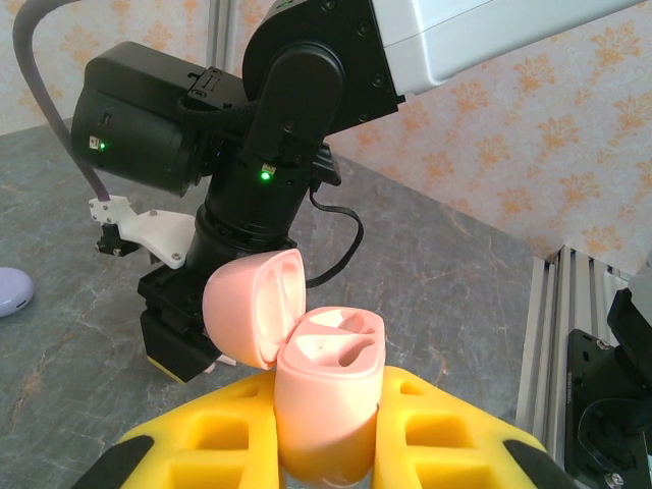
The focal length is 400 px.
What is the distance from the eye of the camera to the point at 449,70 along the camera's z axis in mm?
182

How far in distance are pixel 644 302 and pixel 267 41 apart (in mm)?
351

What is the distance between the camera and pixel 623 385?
37.0 centimetres

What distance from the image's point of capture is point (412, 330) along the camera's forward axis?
1.431 feet

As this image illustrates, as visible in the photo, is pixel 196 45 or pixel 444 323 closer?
pixel 444 323

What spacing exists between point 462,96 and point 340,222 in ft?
0.964

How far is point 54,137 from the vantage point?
55.4 cm

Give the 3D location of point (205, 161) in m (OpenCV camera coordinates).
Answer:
(-0.067, -0.048, 0.230)

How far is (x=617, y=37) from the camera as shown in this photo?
1.682 ft

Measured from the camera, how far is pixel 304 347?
0.267 feet

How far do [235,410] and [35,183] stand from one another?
526mm

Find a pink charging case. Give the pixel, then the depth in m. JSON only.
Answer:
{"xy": [328, 392], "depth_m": 0.067}

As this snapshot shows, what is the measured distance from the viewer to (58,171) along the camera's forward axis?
49.8cm

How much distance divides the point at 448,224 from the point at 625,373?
31.0 centimetres

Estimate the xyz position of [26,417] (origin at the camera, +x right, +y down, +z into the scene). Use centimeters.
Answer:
(-20.9, 12.2, 28.3)

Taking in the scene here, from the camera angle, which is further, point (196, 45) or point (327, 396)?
point (196, 45)

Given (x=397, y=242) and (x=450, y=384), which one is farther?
(x=397, y=242)

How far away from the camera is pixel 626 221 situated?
1.987 feet
